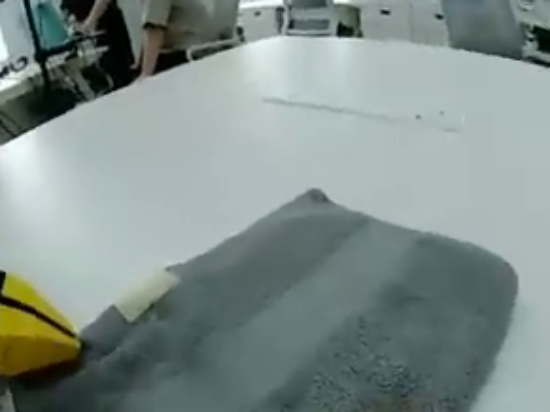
> How far from the camera would you say the surface at 541,341 is (centimeters)? Just the number.
18
> Tell me how far it is between the surface at 275,290 and the surface at 503,176. (Unit: centimeters) Just the number.
27
> For this photo, is the surface at 51,174 or the surface at 31,252 closer to the camera?
surface at 31,252
> Let me know how far beyond the surface at 503,176 the surface at 106,169 sits along the viewing direction. (Unit: centimeters) Just the number.
11
> Pick the farther one: the surface at 509,138 or the surface at 275,290.
surface at 509,138
> The surface at 509,138 and the surface at 51,174: distance (centimeters)? Just the number.
58
